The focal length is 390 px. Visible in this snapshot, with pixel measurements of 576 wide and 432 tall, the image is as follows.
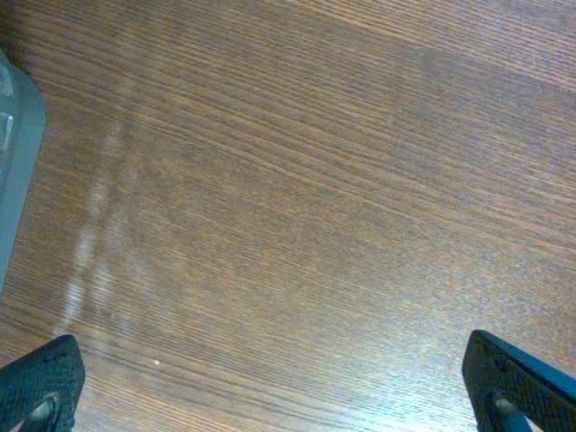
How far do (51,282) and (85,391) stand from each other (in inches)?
3.22

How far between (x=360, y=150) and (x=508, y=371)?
7.39 inches

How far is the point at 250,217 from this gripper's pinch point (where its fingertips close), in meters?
0.167

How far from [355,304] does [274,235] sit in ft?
0.230

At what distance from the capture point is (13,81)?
219 mm

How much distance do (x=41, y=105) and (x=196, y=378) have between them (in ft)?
0.697

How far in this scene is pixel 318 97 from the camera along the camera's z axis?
25.1 centimetres

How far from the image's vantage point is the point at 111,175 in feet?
0.853

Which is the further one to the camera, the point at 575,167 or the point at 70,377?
the point at 575,167

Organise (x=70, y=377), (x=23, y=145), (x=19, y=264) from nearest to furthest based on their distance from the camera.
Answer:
(x=70, y=377) < (x=23, y=145) < (x=19, y=264)

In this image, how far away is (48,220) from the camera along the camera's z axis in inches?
10.39

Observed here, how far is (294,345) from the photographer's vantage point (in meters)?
0.262

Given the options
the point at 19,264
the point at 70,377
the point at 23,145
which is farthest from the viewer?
the point at 19,264

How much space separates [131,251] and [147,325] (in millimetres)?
53

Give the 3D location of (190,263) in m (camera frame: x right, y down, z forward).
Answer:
(-0.066, 0.032, 0.262)

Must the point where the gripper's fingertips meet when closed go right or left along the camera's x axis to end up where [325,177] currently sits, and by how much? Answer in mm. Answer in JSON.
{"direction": "right", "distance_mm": 28}

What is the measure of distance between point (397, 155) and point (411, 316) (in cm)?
10.5

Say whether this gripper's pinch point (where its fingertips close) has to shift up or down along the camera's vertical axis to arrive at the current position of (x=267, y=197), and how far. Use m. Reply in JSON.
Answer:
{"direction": "up", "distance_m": 0.046}

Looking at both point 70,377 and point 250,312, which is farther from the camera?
point 250,312

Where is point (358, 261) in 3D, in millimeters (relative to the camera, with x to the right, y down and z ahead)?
(46, 29, 257)

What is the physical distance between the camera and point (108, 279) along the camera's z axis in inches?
10.43

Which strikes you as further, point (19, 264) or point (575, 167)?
point (19, 264)

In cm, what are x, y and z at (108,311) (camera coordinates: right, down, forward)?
(-12.5, 6.6, 26.6)

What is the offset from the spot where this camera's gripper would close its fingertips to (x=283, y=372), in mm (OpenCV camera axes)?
(1, 72, 169)

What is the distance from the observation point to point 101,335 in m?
0.268

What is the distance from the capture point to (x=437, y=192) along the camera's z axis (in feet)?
0.826

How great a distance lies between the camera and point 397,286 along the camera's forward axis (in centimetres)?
25.7
